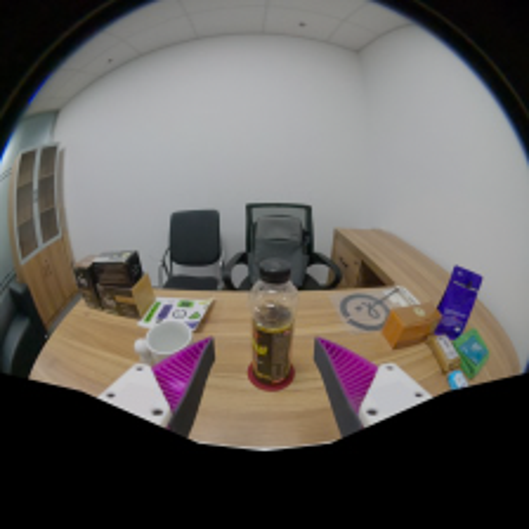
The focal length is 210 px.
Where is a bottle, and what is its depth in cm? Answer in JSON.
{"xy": [272, 301], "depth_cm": 24.0}
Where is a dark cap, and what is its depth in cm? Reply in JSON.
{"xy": [275, 270], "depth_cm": 24.1}
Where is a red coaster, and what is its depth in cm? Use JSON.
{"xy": [251, 376], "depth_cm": 34.5}
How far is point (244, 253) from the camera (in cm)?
122.5
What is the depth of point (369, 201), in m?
1.607
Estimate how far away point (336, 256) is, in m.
1.338
